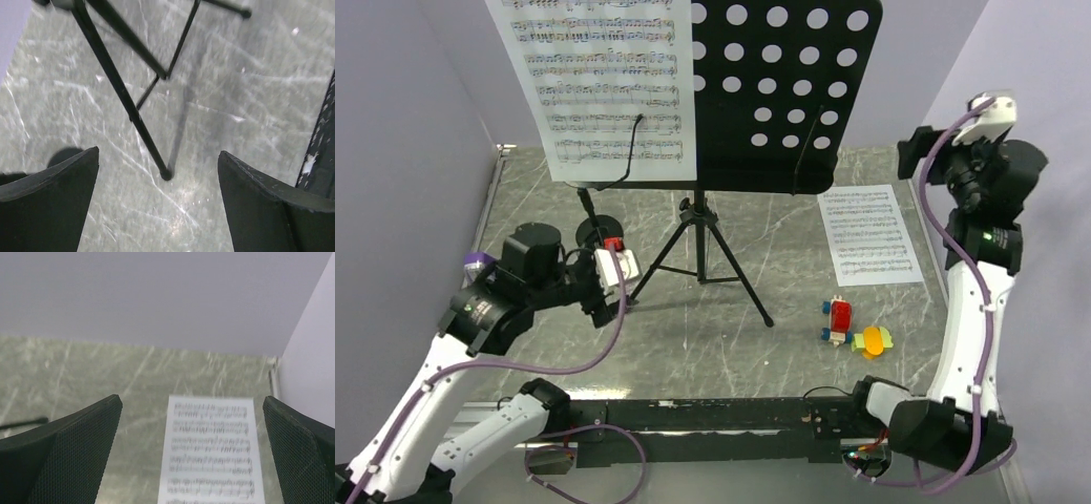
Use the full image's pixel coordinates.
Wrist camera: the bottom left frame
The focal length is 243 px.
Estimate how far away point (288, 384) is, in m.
0.626
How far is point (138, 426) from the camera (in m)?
0.558
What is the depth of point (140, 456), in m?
0.518
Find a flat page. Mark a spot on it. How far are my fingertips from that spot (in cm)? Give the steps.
Where the fingertips would meet: at (190, 399), depth ≈ 14.9 cm
Flat page: at (209, 454), depth ≈ 52.8 cm
Forward = object depth − fingertip depth = 52.8 − 14.9 = 37.9 cm
Right of the fingertips ≈ 2.7 cm
Down from the fingertips ≈ 16.7 cm
Total distance = √(forward² + right² + down²) = √(37.9² + 2.7² + 16.7²) = 41.5 cm
